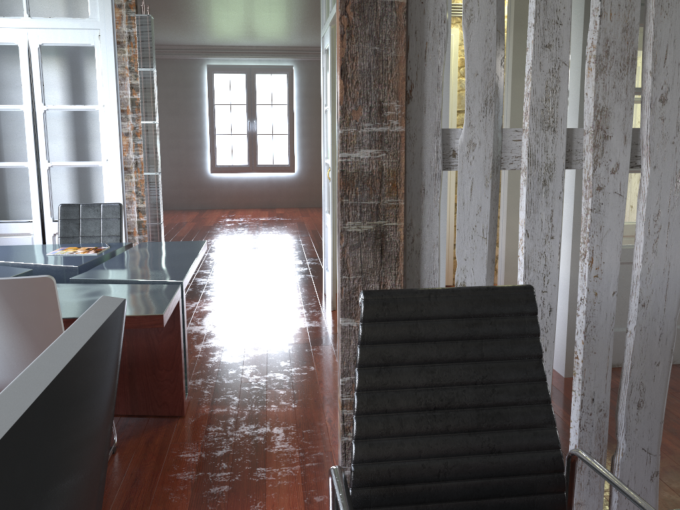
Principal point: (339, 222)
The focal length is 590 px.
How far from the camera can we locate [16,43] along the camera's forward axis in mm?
4394

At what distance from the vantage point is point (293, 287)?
213 inches

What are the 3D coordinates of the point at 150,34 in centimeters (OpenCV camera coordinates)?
(-144, -142, 446)

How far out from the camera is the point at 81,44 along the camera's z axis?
4.45m

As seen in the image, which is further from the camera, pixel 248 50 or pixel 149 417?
pixel 248 50

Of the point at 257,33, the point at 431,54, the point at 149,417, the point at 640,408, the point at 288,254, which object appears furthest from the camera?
the point at 257,33

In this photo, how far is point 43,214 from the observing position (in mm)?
4590

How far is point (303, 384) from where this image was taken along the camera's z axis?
330 centimetres

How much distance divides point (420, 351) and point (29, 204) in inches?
178

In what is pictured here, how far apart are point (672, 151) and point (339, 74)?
1013 millimetres

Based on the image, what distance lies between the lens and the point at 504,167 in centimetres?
169

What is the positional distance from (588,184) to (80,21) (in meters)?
4.05

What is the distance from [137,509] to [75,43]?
3528 mm

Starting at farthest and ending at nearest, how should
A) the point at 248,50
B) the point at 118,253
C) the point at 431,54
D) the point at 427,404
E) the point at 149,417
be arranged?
the point at 248,50 → the point at 118,253 → the point at 149,417 → the point at 431,54 → the point at 427,404

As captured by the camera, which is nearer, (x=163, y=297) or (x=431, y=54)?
(x=431, y=54)

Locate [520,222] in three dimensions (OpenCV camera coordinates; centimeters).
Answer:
(53, 0, 172)

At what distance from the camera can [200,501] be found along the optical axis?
2.24m

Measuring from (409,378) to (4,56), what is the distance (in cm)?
473

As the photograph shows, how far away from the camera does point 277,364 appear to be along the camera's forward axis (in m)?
3.58

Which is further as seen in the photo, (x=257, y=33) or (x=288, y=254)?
(x=257, y=33)

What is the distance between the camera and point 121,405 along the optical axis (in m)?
2.92

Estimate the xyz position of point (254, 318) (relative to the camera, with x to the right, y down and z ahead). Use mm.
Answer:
(-656, 735, 4487)

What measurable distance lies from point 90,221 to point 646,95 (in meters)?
3.56
